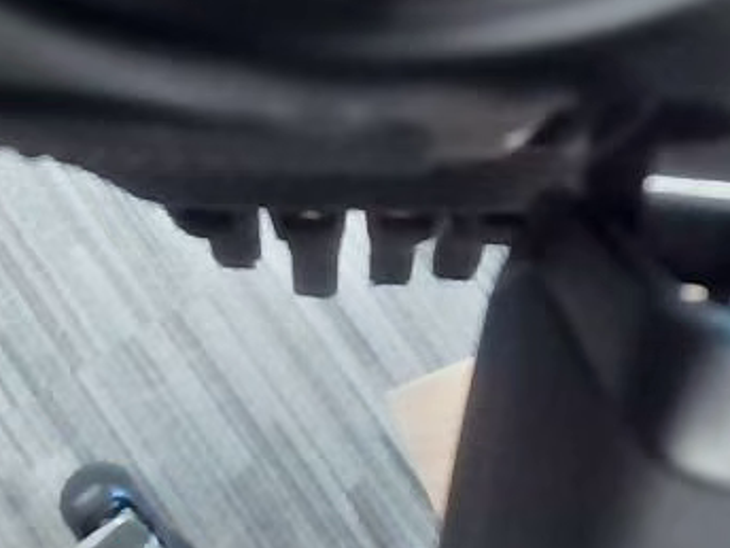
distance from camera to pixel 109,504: 49 centimetres
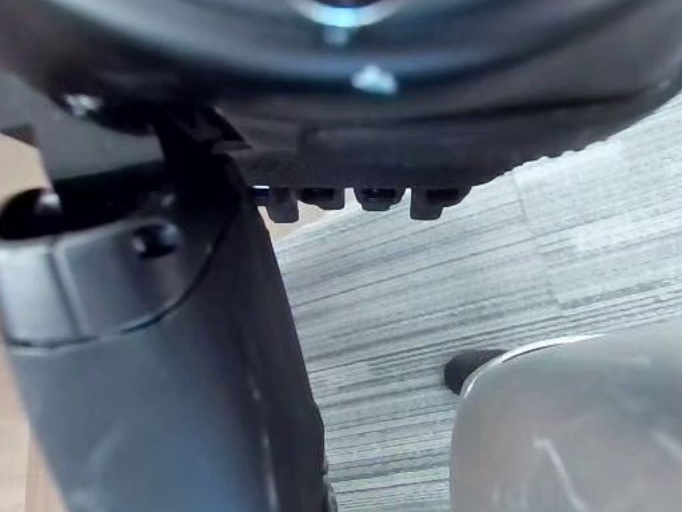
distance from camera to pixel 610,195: 57 centimetres
